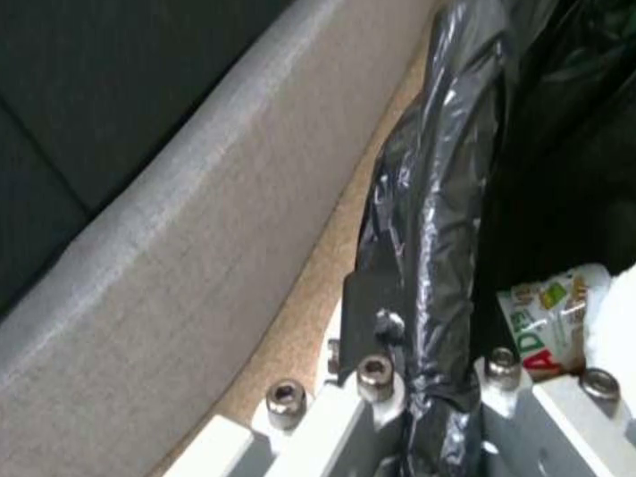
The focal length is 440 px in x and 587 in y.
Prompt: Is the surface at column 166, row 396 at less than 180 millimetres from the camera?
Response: nope

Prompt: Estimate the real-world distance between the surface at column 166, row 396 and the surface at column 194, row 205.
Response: 140 millimetres

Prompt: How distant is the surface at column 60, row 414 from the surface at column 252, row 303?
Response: 172 millimetres

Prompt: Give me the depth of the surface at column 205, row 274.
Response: 369 millimetres

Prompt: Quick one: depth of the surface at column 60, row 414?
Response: 322 millimetres

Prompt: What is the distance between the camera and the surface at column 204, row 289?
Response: 373 millimetres

